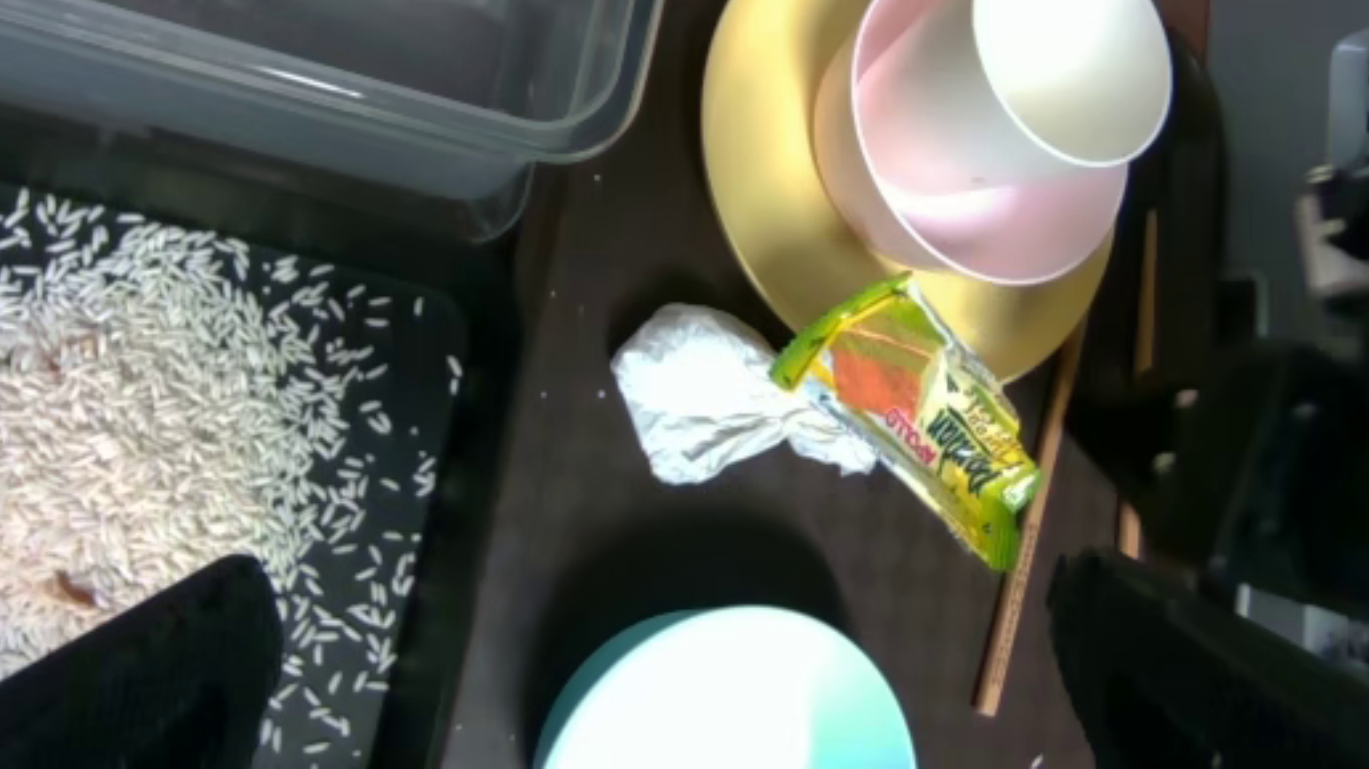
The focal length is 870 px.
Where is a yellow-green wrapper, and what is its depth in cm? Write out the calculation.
Position in the image: (879, 361)
Endpoints: (889, 468), (981, 362)
Apparent span = √((981 - 889)² + (468 - 362)²) = 140 px
Physical span ≈ 4.9 cm
Distance = focal length × physical span / apparent span = 870 × 4.9 / 140 = 30.4 cm
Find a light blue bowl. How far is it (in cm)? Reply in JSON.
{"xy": [733, 688], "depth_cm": 27.4}
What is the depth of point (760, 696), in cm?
27.6
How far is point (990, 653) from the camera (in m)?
0.32
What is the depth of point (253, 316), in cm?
25.0
